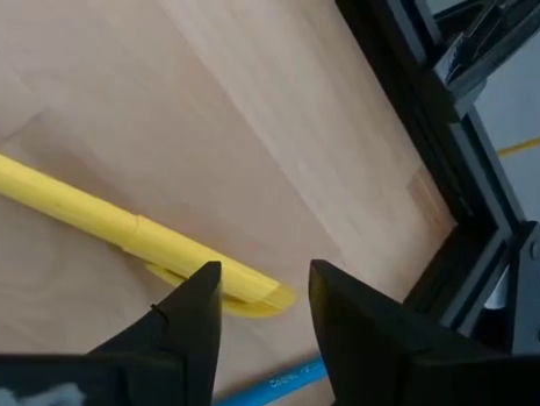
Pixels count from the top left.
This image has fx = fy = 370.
1. On which side, left or right, of the fingers is the yellow pen located at <54, 199>?
Left, judging by the image.
2. Is the gripper's aim off the blue pen located at <268, 382> by no more than 3 cm? Answer yes or no.
no
3. In the gripper's own coordinates, how far up or down is the yellow pen located at <54, 199> from its approach axis? A rough figure will do.
Go 2 cm up.
